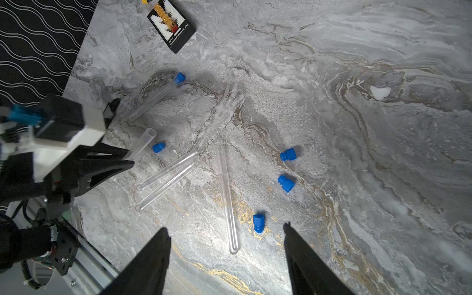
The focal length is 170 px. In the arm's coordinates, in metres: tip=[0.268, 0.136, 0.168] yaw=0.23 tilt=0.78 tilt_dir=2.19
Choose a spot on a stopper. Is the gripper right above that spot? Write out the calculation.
Stopper: pixel (180, 77)
Spot straight below the gripper: (268, 209)
Gap right in the picture ≈ -0.168 m
Gap up in the picture ≈ 0.235 m
Picture right, in the arm's axes = (cos(yaw), sin(yaw)) = (cos(0.23), sin(0.23)) = (0.974, 0.228)
Picture up, in the arm's axes = (-sin(yaw), cos(yaw)) = (-0.228, 0.974)
Move = gap right × picture right + gap up × picture up = -0.168 × (0.974, 0.228) + 0.235 × (-0.228, 0.974) = (-0.217, 0.191) m
Goal = tip + move = (0.268, 0.136) + (-0.217, 0.191) = (0.051, 0.327) m
Distance to move = √((-0.217)² + 0.191²) = 0.289 m
Lined up (within 0.02 m)? 0.289 ≥ 0.02, so no
